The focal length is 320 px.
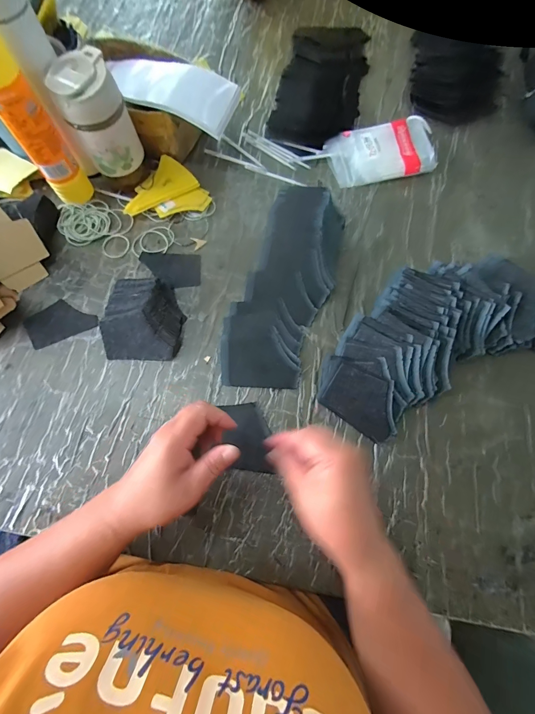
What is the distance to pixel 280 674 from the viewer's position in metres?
0.204

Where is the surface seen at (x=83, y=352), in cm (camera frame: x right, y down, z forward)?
(-25.5, -0.6, 44.1)

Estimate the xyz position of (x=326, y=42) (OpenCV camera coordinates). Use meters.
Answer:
(0.114, -0.606, 0.614)

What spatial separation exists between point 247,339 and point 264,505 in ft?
0.695

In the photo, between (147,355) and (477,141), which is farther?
(477,141)

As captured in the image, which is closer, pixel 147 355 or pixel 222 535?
pixel 222 535

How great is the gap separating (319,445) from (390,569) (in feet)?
0.374

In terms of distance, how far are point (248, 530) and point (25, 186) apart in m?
0.617

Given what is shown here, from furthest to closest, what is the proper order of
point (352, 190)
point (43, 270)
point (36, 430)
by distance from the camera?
1. point (352, 190)
2. point (43, 270)
3. point (36, 430)

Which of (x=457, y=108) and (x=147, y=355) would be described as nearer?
(x=147, y=355)

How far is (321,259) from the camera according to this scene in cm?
44.8

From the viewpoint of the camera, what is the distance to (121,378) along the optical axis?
1.409 feet

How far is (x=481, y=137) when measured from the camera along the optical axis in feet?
1.839

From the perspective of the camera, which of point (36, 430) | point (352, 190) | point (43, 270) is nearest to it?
point (36, 430)

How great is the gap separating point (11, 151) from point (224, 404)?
1.870ft

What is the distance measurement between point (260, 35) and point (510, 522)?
3.051 feet

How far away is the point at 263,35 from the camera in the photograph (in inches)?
25.14

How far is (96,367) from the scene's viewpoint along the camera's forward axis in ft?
1.424

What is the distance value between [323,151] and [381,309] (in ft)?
1.042

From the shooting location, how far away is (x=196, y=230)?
0.507 metres

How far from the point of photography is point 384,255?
490 mm

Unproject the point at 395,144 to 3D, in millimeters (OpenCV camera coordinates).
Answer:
(209, -347, 519)

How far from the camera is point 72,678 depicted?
0.180m
